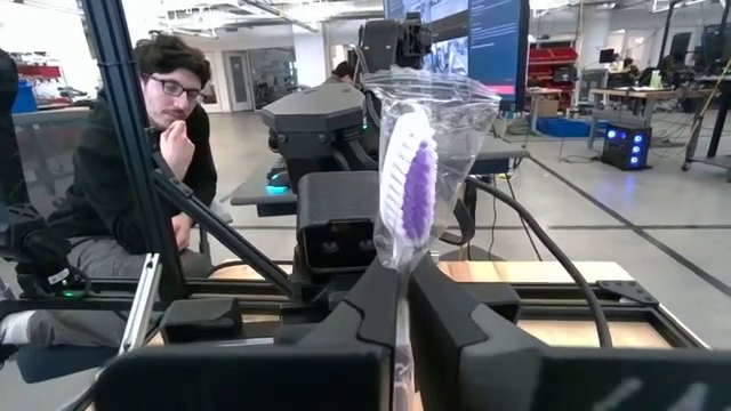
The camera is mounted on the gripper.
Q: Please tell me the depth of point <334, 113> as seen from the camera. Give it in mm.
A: 215 millimeters
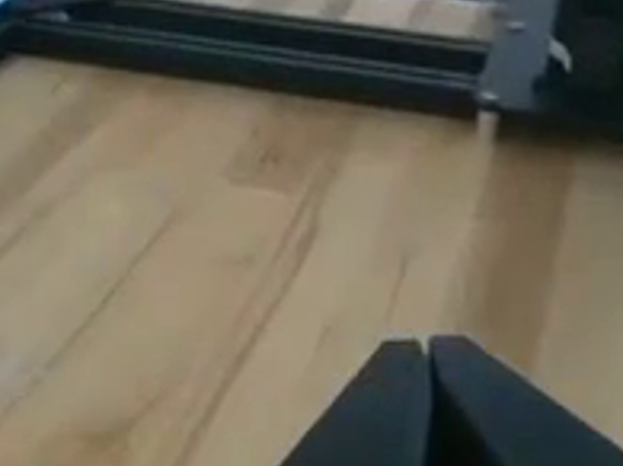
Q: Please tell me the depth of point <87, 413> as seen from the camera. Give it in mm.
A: 387 millimeters
